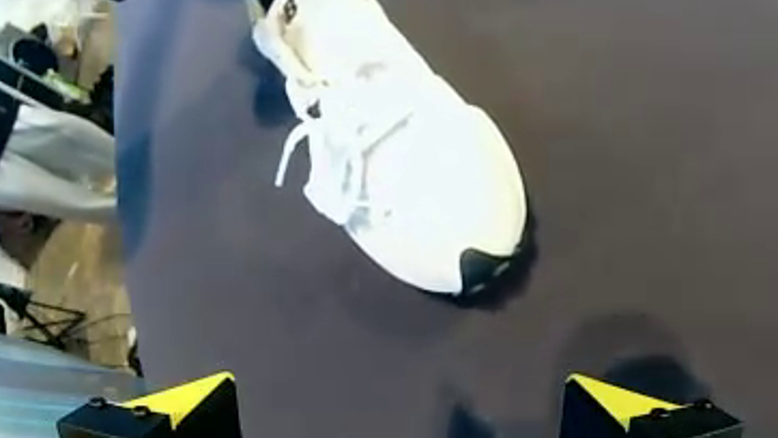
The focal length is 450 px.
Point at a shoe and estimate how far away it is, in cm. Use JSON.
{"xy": [411, 168], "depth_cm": 21.9}
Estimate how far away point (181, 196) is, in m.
0.404
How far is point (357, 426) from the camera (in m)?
0.261
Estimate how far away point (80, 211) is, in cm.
152.6
